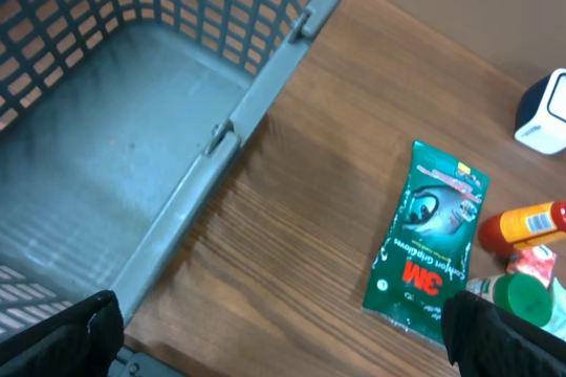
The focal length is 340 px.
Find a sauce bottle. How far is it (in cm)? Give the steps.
Location: (529, 226)
Endpoints: (545, 204), (556, 239)
Span in pixels = sqrt((556 - 545)**2 + (239 - 204)**2) = 37 px
Real span ~ 4.6 cm
Depth = focal length * real span / span in pixels = 340 * 4.6 / 37 = 42.3 cm
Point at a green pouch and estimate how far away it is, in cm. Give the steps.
Location: (419, 266)
Endpoints: (390, 228), (468, 255)
Span in pixels = sqrt((468 - 390)**2 + (255 - 228)**2) = 83 px
Real span ~ 12.5 cm
Depth = focal length * real span / span in pixels = 340 * 12.5 / 83 = 51.2 cm
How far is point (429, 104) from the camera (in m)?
0.610
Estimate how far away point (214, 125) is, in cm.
45.8
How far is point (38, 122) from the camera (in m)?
0.405
